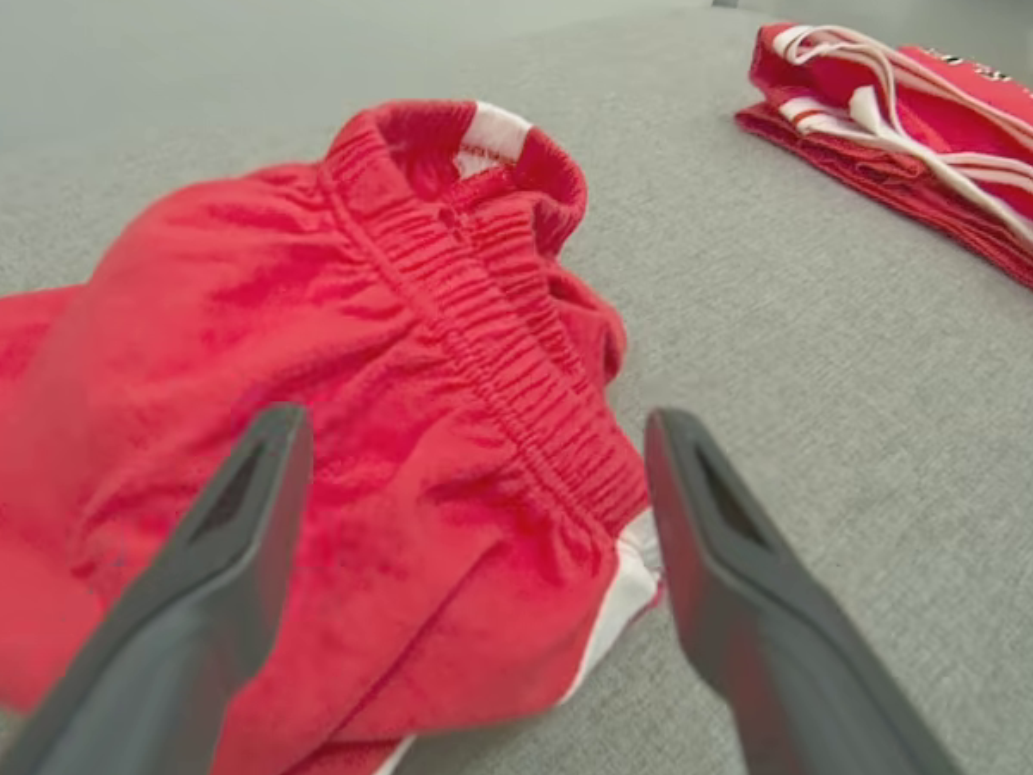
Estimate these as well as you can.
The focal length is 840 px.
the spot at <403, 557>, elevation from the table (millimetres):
66
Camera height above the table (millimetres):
166
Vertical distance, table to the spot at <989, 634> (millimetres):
0
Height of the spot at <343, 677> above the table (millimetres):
60
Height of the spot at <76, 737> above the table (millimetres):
101
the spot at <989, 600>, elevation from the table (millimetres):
0
